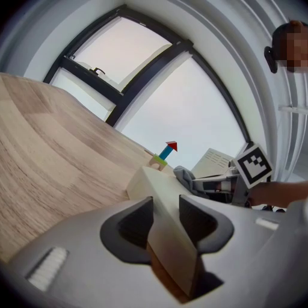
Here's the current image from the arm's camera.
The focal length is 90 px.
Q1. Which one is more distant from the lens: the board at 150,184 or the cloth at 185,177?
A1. The cloth.

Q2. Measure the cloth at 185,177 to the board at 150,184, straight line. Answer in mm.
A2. 115 millimeters.

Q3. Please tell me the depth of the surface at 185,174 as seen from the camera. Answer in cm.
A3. 20.8 centimeters.

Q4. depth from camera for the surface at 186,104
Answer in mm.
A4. 777 millimeters.

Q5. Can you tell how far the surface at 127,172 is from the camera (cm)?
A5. 21.5 centimeters.

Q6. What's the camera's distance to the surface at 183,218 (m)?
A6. 0.088 meters.

